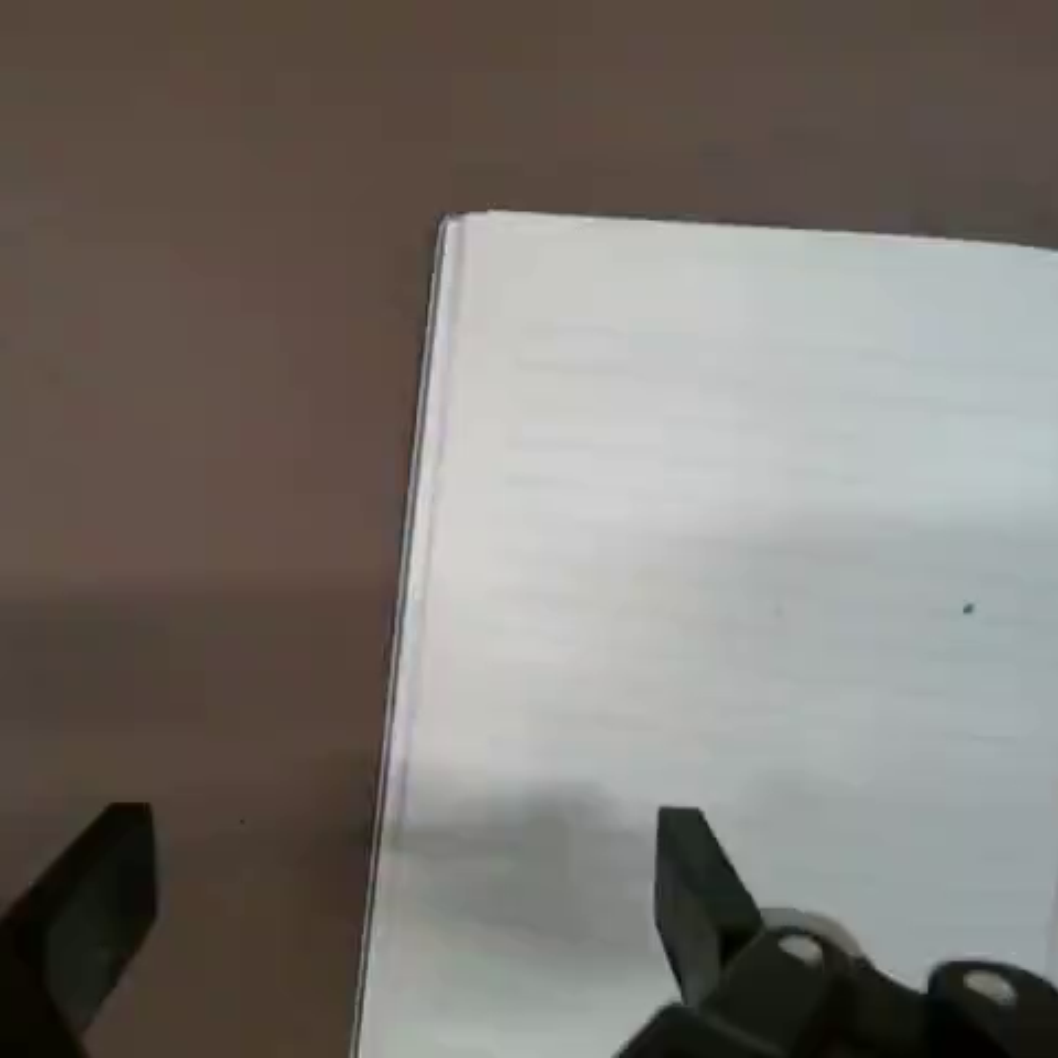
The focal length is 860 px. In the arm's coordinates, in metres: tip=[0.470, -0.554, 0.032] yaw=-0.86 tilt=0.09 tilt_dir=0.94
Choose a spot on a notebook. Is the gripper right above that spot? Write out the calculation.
Notebook: pixel (783, 512)
Spot straight below the gripper: (423, 765)
Error right in the picture ≈ 0.076 m
Error up in the picture ≈ 0.056 m
Picture right, in the arm's axes = (cos(yaw), sin(yaw)) = (cos(-0.86), sin(-0.86)) = (0.652, -0.758)
Picture up, in the arm's axes = (-sin(yaw), cos(yaw)) = (0.758, 0.652)
Move = error right · picture right + error up · picture up = 0.076 · (0.652, -0.758) + 0.056 · (0.758, 0.652) = (0.092, -0.021) m
Goal = tip + move = (0.470, -0.554) + (0.092, -0.021) = (0.562, -0.575) m
Length of the move = √(0.092² + (-0.021)²) = 0.094 m
Lined up (within 0.02 m)? 0.094 ≥ 0.02, so no
